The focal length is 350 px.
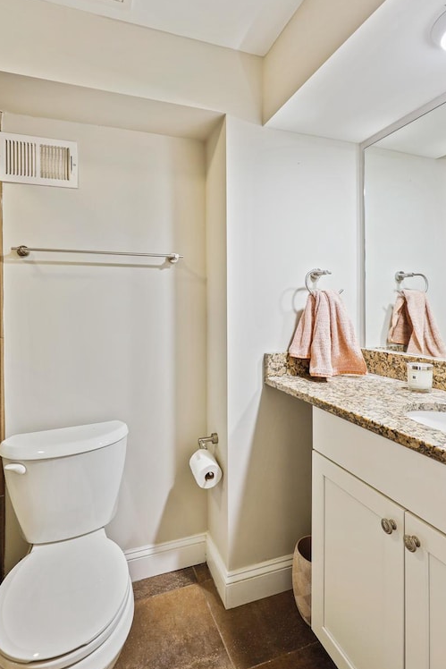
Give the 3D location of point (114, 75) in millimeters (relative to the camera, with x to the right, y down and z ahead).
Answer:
(-396, -948, 1257)

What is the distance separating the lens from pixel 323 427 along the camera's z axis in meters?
1.15

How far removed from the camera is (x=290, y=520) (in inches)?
63.6

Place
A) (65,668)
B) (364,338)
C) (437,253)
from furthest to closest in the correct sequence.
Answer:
(364,338) > (437,253) > (65,668)

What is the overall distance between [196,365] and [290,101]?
1.17m

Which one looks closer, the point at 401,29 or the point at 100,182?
the point at 401,29

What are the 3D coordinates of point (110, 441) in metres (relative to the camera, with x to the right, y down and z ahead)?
(-0.43, 0.41, 1.36)

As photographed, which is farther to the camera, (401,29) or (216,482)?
(216,482)

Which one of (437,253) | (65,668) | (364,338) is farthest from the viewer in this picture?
(364,338)

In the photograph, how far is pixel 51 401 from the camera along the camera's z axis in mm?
1485

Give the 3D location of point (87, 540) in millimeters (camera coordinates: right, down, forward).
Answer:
(-496, 750, 1304)

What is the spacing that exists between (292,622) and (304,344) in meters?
1.10

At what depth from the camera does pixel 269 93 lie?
1420 millimetres

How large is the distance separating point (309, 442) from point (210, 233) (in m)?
1.06

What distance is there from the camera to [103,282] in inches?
60.3

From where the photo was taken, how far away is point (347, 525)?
105 cm

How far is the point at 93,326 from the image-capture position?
5.02 feet

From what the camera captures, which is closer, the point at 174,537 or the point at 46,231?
the point at 46,231

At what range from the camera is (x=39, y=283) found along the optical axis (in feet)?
4.73

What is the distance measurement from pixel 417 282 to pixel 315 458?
85 cm

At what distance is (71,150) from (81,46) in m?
0.37

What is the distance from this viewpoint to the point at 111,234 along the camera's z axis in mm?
1531

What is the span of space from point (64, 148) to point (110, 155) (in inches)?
7.2
